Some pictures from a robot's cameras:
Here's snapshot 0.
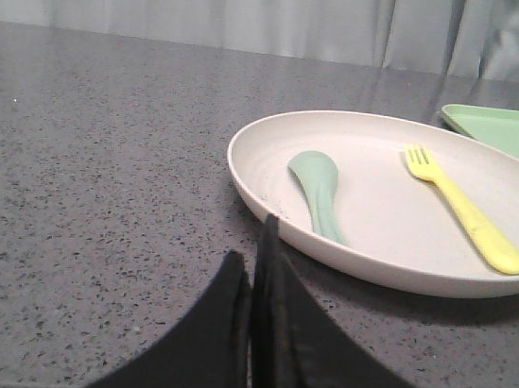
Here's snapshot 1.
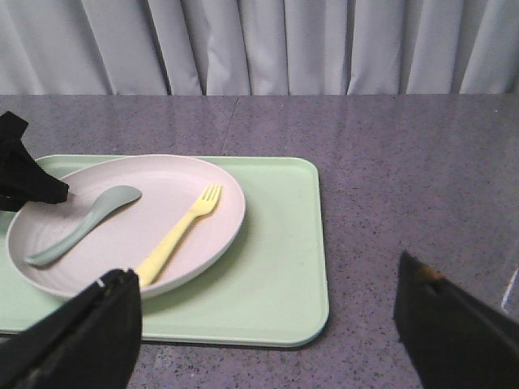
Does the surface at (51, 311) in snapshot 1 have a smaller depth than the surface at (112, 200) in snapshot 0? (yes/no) No.
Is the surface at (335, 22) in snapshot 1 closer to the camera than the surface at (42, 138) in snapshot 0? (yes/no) No.
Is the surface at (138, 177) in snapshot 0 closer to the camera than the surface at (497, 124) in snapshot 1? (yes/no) Yes.
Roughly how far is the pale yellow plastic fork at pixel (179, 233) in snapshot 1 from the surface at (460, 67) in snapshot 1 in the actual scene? Approximately 56.7 centimeters.
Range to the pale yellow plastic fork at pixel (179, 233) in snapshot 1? Approximately 40.8 centimeters.
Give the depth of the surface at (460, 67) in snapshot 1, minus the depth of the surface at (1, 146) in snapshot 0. 34.8 centimeters.
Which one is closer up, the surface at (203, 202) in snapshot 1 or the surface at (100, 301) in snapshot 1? The surface at (100, 301) in snapshot 1.
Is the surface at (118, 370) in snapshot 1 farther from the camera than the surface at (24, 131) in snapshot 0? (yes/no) No.
